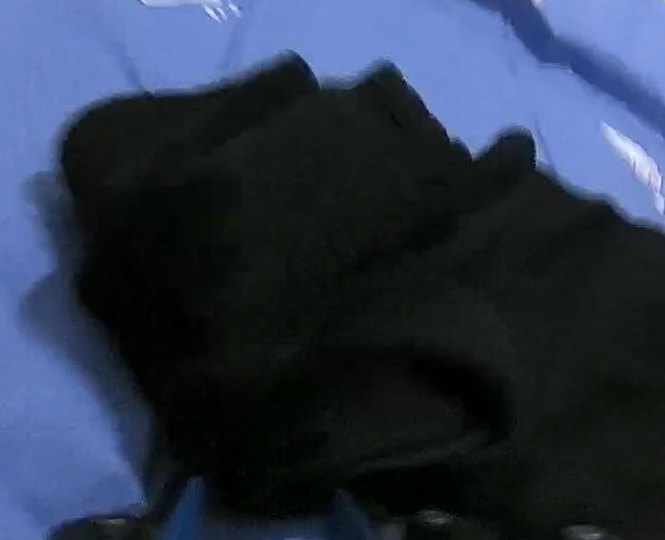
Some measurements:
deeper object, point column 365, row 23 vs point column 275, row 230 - Point column 365, row 23.
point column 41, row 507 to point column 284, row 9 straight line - 350 millimeters.
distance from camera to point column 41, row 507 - 157 millimeters.
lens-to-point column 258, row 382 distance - 153 millimeters.
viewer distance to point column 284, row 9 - 416 millimeters.
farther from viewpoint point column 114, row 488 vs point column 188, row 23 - Point column 188, row 23.
